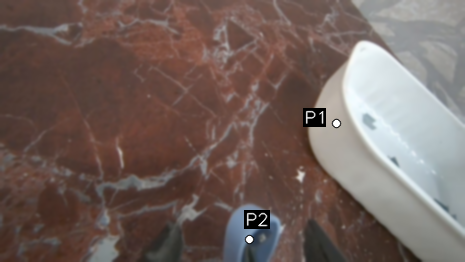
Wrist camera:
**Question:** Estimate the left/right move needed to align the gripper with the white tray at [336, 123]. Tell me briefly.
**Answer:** 80 mm to the right, approximately.

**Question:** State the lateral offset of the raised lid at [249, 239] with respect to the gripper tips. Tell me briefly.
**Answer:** Maybe 4 mm to the right.

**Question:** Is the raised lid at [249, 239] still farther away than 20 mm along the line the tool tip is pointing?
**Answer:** no

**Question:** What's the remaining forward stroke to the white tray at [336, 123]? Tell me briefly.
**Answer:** About 103 mm, forward only.

